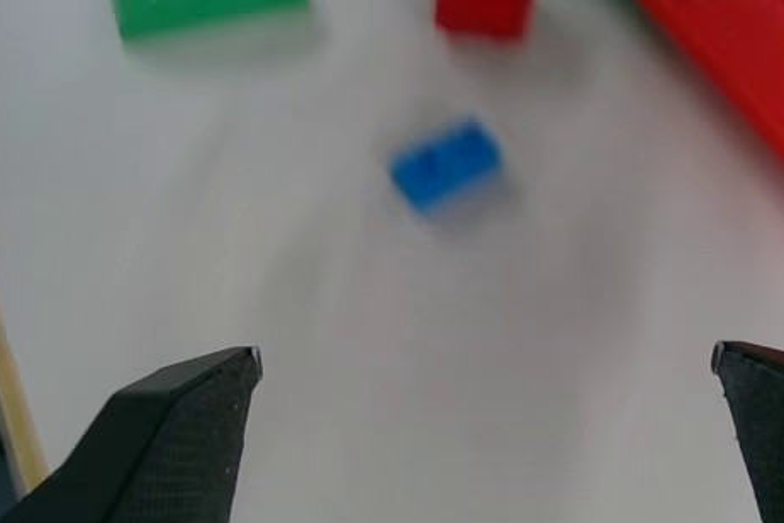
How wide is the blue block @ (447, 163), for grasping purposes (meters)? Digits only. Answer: 0.020
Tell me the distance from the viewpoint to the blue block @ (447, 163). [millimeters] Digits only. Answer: 215
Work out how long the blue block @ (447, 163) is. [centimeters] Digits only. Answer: 3.3
